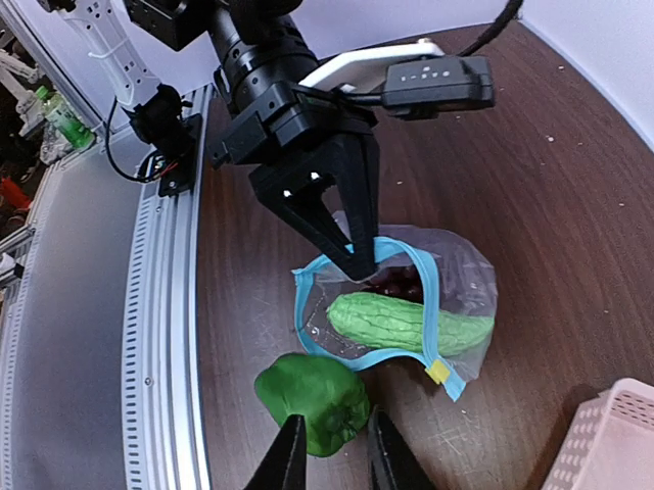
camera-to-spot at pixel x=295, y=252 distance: 41.6 centimeters
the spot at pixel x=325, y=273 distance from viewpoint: 24.0 centimeters
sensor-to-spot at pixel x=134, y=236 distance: 50.3 centimeters
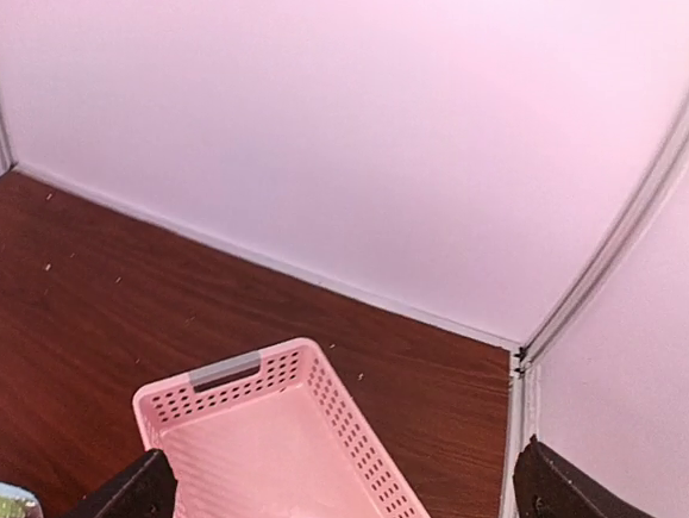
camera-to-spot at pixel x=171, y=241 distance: 63.9 centimeters
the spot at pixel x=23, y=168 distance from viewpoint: 71.3 centimeters
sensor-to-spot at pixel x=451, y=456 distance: 45.1 centimeters
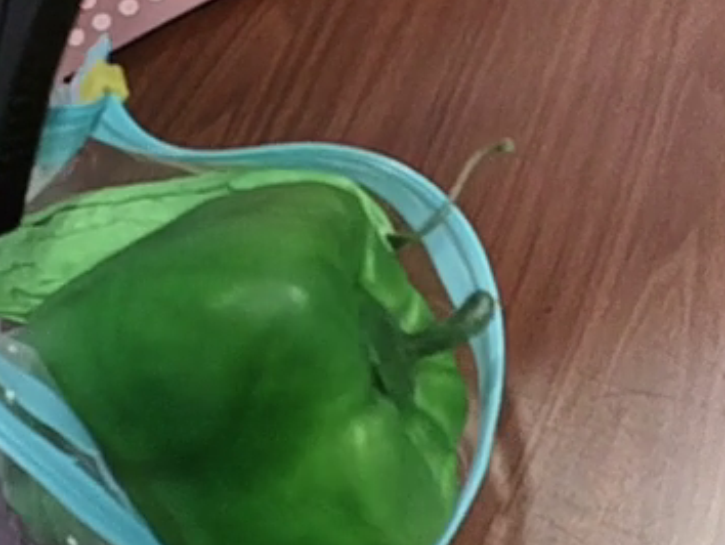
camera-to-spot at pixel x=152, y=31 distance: 31.7 centimeters
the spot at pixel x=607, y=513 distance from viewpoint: 18.4 centimeters
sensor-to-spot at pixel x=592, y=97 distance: 24.8 centimeters
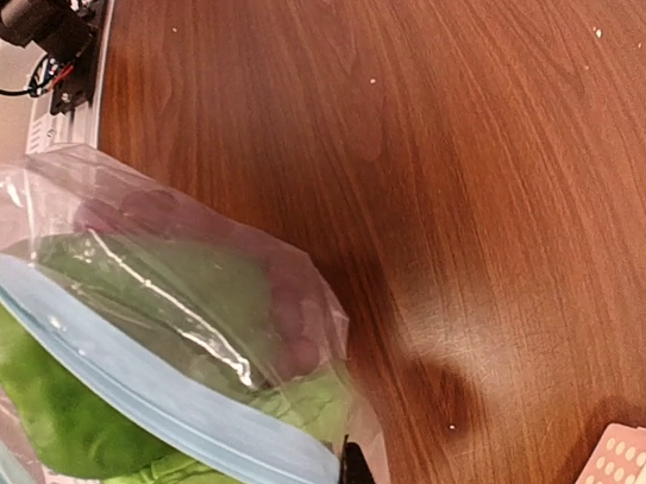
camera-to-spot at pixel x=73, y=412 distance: 7.6 centimeters
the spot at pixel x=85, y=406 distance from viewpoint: 7.8 centimeters
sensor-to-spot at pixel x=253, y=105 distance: 34.4 centimeters
